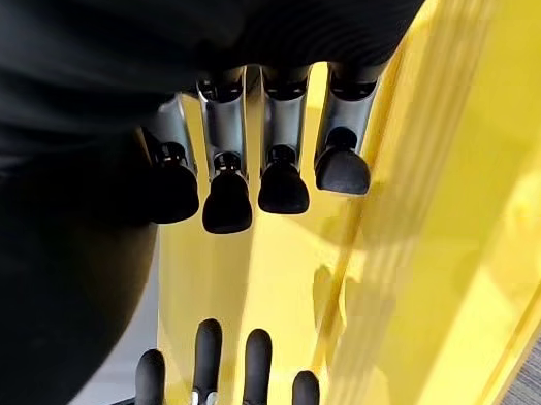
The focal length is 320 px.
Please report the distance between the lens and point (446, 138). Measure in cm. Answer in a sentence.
Point (446, 138) has a depth from the camera of 13.9 centimeters.
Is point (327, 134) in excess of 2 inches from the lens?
yep
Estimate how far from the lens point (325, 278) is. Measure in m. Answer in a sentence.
The range from the camera to point (325, 278) is 0.162 meters.
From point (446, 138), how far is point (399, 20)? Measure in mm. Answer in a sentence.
The actual distance between point (446, 138) and point (399, 20) is close to 84 millimeters.
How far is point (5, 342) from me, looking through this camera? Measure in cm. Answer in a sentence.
Along the camera's viewing axis, point (5, 342) is 5.3 centimeters out.
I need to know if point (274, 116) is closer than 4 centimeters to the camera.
nope
